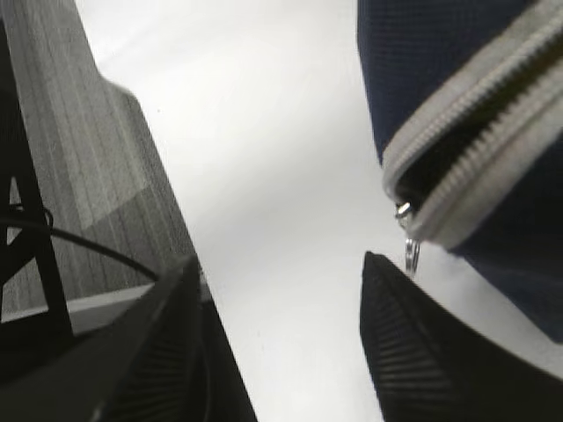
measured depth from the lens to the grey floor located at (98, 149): 138.9 cm
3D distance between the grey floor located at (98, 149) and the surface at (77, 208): 19.7 cm
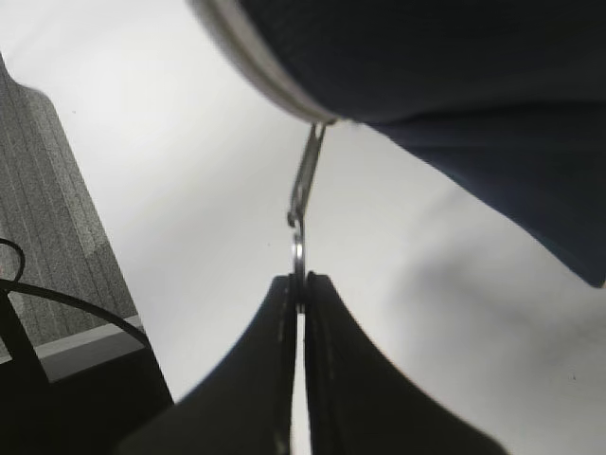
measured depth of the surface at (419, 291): 18.0 cm
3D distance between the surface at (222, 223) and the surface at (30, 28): 22.9 cm
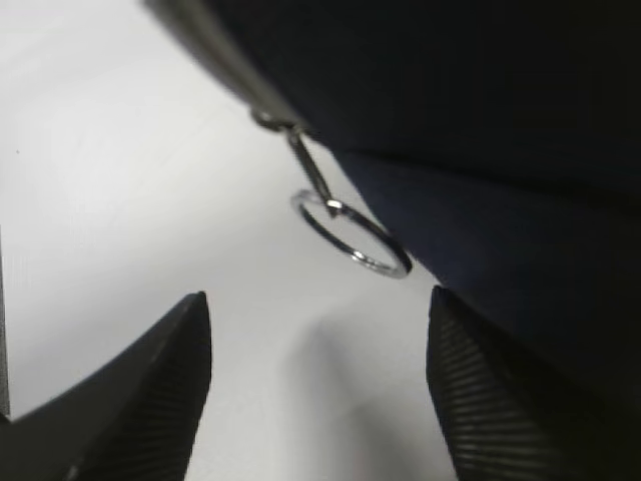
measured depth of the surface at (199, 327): 10.7 cm
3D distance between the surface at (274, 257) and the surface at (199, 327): 7.8 cm
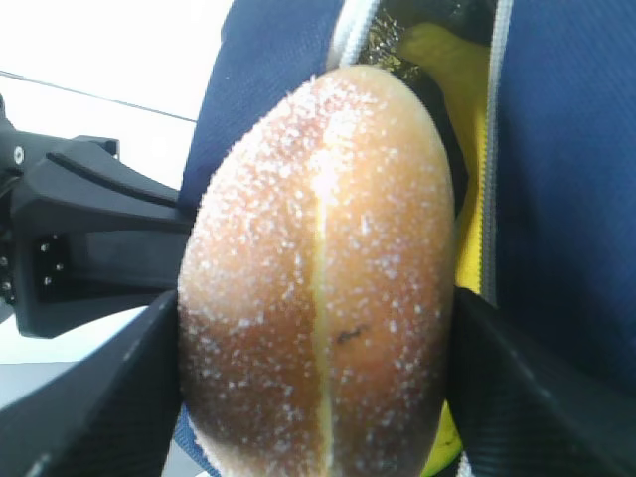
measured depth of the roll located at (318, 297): 8.9 cm
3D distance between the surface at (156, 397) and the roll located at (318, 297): 3.8 cm
